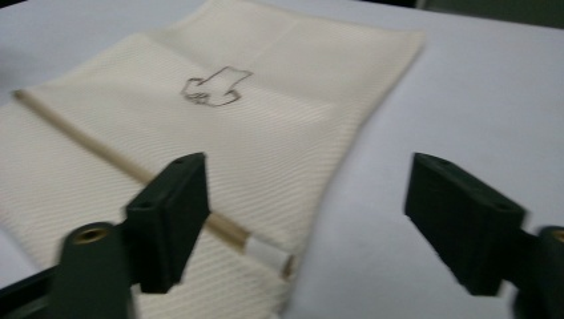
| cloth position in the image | x=266, y=120 |
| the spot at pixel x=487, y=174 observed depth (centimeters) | 19.8 |
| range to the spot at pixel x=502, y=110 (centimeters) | 24.2 |
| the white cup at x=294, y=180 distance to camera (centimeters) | No white cup in this image. |
